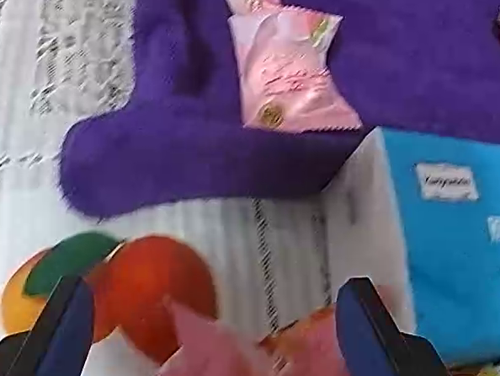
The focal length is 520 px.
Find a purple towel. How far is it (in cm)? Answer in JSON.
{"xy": [417, 51], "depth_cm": 29.5}
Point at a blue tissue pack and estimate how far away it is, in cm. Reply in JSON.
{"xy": [492, 253], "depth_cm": 16.3}
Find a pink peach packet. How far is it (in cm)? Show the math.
Position in the image: (282, 43)
Edge pixels: (231, 33), (323, 12)
Span in pixels = √((323 - 231)² + (33 - 12)²) = 94 px
Actual span ≈ 4.5 cm
Depth = focal length × actual span / span in pixels = 520 × 4.5 / 94 = 24.9 cm
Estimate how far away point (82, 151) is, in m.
0.187
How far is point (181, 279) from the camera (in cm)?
19.6
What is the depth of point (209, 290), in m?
0.197
